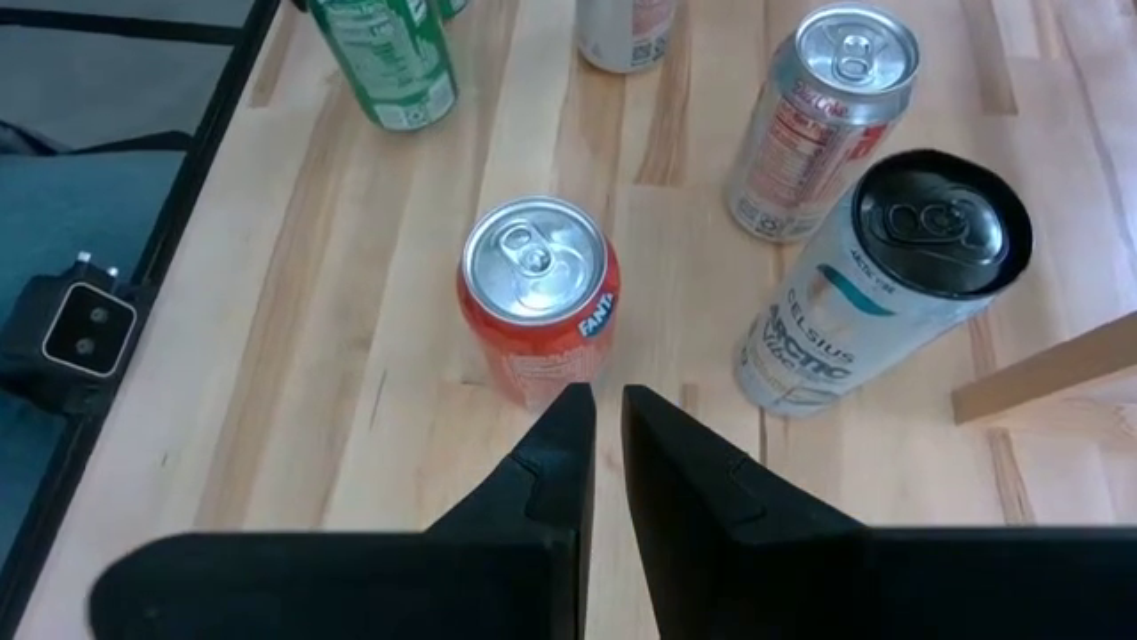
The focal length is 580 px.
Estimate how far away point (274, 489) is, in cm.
30.5
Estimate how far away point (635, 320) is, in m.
0.335
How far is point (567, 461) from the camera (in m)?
0.074
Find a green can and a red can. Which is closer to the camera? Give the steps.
Green can: pixel (384, 36), depth ≈ 29.3 cm
Red can: pixel (539, 269), depth ≈ 21.5 cm
Compare the depths: 21.5 < 29.3
Answer: red can
